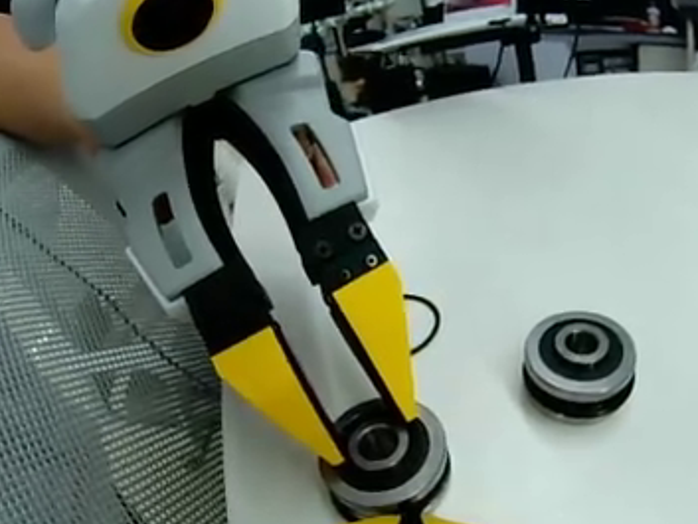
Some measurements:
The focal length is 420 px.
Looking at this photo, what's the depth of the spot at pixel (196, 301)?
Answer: 0.121m
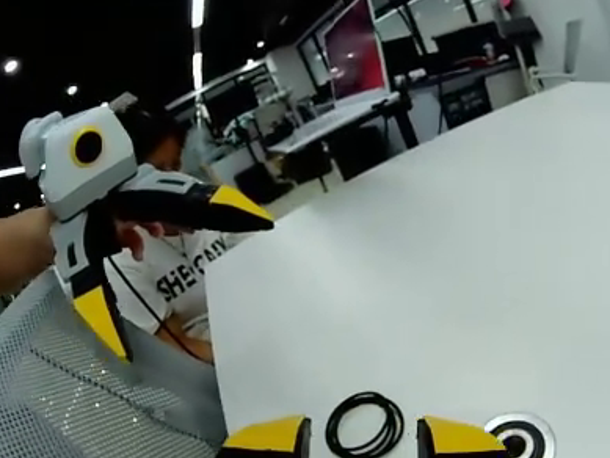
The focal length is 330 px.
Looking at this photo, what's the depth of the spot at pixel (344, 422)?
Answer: 0.182m
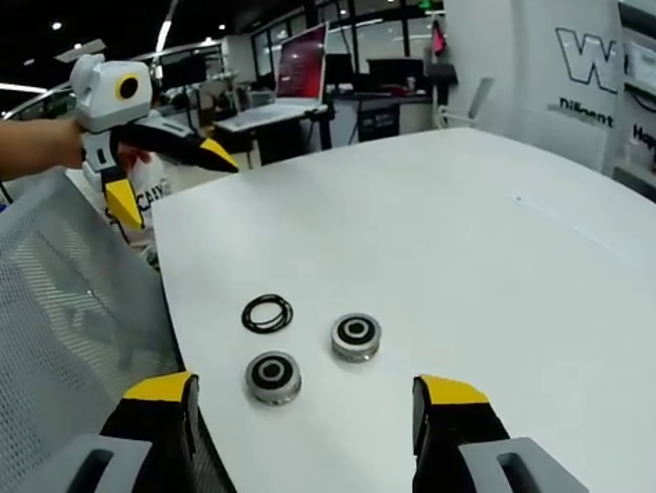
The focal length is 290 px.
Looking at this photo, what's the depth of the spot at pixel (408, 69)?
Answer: 2.120m
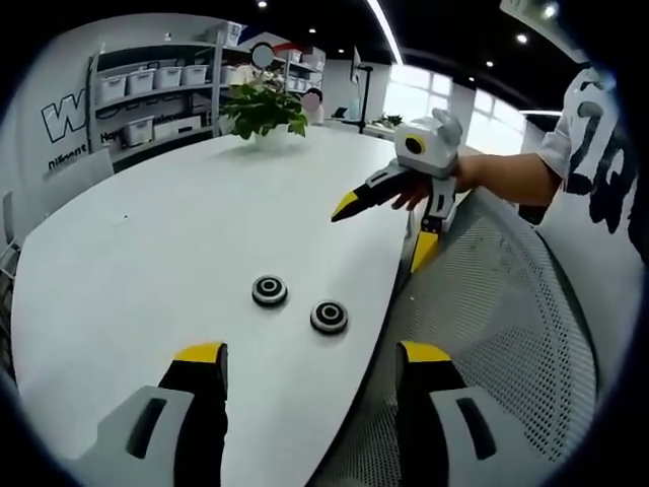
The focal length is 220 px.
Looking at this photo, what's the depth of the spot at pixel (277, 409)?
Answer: 0.158m
